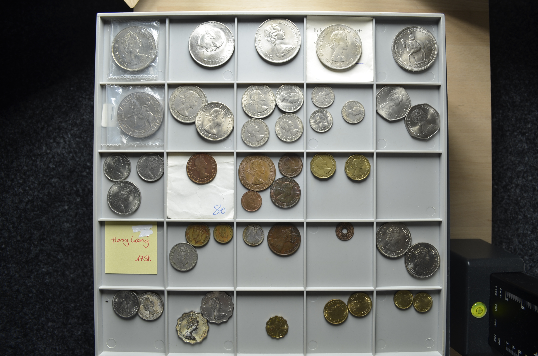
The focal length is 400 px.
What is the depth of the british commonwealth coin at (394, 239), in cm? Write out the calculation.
Opposite edges: (394, 222), (394, 257)
Actual size: about 3.0 cm
Apparent size = 257 - 222 = 35 px
Distance from the camera = focal length * actual size / apparent size = 400 * 3.0 / 35 = 34.3 cm
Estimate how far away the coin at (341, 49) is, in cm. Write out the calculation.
Opposite edges: (315, 46), (361, 46)
Actual size: about 3.9 cm
Apparent size = 361 - 315 = 46 px
Distance from the camera = focal length * actual size / apparent size = 400 * 3.9 / 46 = 33.9 cm
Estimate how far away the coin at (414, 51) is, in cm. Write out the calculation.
Opposite edges: (391, 48), (437, 48)
Actual size: about 3.9 cm
Apparent size = 437 - 391 = 46 px
Distance from the camera = focal length * actual size / apparent size = 400 * 3.9 / 46 = 33.9 cm
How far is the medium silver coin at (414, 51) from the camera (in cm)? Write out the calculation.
Opposite edges: (391, 48), (437, 48)
Actual size: about 3.9 cm
Apparent size = 437 - 391 = 46 px
Distance from the camera = focal length * actual size / apparent size = 400 * 3.9 / 46 = 33.9 cm
